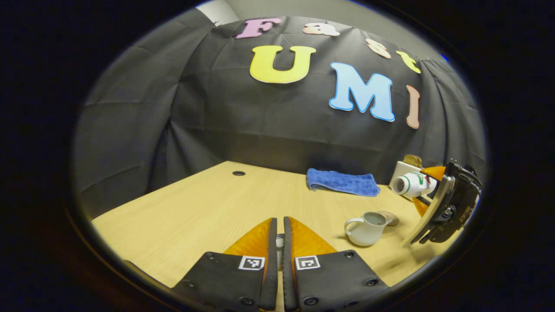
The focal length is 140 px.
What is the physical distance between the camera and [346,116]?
1.932 ft

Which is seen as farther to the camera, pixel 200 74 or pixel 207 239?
pixel 200 74

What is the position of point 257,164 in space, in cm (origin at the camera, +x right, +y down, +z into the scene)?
(-11.0, 4.0, 73.2)

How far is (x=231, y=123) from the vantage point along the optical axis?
0.65 m

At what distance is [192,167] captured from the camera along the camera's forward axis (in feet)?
2.32

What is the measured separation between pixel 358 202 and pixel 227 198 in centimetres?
44.9

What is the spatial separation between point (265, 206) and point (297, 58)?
0.80 metres

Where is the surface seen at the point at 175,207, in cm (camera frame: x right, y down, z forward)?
(-26.3, 14.4, 25.9)

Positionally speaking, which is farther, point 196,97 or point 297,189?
point 196,97

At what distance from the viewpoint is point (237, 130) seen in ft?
2.17

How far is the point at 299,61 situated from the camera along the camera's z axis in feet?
1.81

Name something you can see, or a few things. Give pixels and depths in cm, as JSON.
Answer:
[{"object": "open teapot", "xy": [366, 228], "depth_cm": 20.1}]

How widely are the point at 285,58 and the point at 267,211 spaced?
0.82m

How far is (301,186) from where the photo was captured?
53.9 centimetres

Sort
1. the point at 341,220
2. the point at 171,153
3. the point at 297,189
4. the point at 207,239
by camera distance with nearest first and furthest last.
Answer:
the point at 207,239
the point at 341,220
the point at 297,189
the point at 171,153

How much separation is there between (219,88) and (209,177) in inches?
20.57

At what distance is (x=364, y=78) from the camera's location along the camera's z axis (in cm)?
52.2

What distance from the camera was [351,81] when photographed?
544 mm
